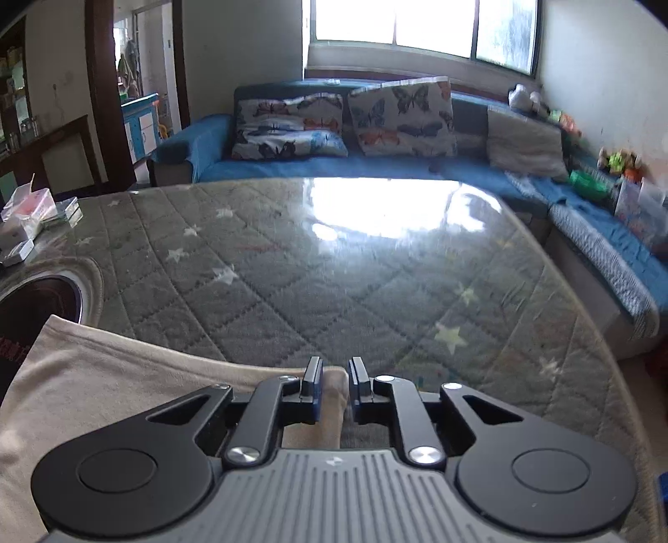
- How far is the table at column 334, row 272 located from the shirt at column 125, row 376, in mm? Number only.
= 187
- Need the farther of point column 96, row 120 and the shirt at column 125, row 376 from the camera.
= point column 96, row 120
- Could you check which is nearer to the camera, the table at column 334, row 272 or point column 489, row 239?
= table at column 334, row 272
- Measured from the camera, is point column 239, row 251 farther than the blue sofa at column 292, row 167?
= no
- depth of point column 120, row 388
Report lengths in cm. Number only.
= 16.3
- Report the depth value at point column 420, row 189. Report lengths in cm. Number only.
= 40.8
